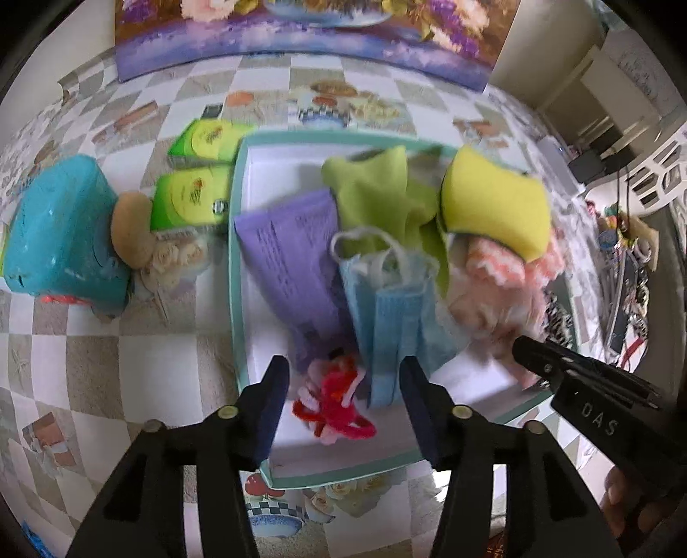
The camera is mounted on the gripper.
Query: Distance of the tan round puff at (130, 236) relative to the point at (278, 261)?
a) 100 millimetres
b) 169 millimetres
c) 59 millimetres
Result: a) 100 millimetres
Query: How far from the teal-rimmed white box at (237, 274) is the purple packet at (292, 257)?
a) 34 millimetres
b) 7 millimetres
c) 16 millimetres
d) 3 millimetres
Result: a) 34 millimetres
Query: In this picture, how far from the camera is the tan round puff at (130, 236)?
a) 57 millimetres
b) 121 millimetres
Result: b) 121 millimetres
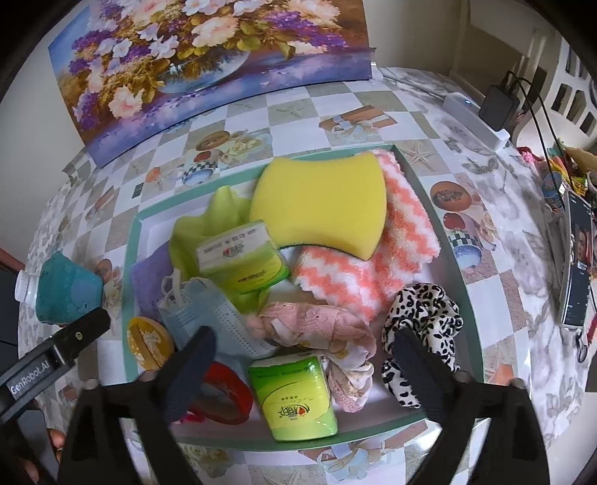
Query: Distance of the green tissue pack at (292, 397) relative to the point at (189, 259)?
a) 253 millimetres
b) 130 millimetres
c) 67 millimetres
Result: b) 130 millimetres
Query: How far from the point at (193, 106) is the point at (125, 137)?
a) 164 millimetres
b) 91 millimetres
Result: a) 164 millimetres
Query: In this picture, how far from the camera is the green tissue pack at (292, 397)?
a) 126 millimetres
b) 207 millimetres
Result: a) 126 millimetres
